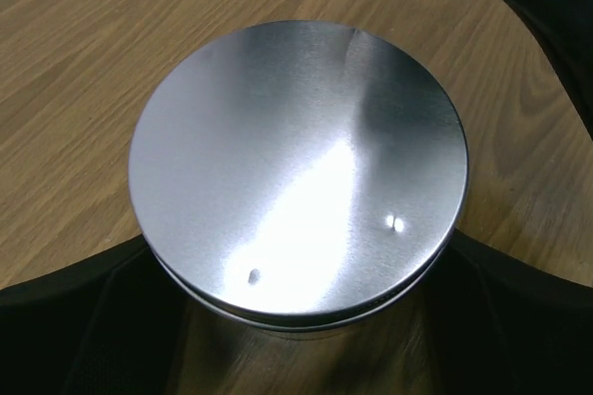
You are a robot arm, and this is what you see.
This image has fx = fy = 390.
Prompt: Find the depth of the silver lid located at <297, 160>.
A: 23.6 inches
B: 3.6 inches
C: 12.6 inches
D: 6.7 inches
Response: B: 3.6 inches

